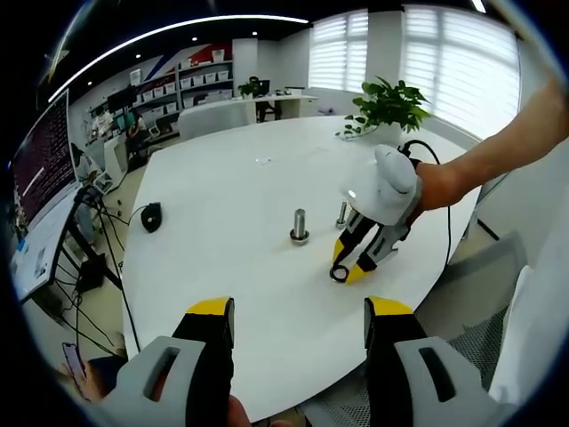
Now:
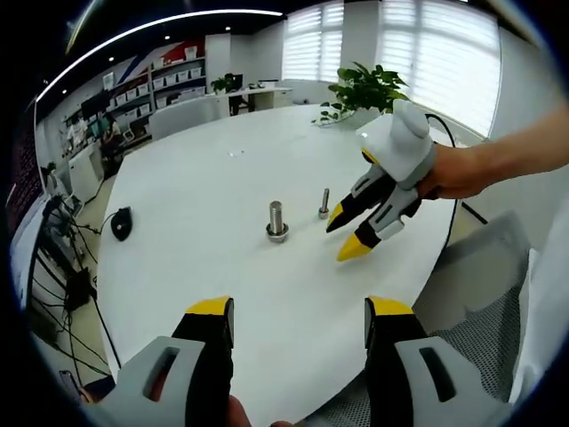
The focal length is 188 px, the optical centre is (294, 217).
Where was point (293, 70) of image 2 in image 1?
[320, 79]
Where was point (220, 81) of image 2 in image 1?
[247, 86]
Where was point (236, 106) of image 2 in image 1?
[262, 110]
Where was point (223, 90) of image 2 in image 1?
[250, 94]
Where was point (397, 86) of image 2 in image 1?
[419, 102]
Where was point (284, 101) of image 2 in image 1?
[310, 110]
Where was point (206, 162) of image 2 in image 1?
[234, 167]
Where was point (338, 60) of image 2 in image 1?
[363, 70]
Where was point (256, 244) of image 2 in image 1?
[278, 245]
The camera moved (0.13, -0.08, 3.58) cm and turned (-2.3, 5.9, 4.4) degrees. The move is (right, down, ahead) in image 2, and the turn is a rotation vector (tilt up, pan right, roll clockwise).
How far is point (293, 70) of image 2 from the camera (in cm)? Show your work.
In image 1: (320, 79)
Lens distortion: too large to triangulate
Depth ~ 332.9 cm
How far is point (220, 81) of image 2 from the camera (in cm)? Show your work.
In image 1: (247, 86)
Lens distortion: too large to triangulate
Depth ~ 249.6 cm
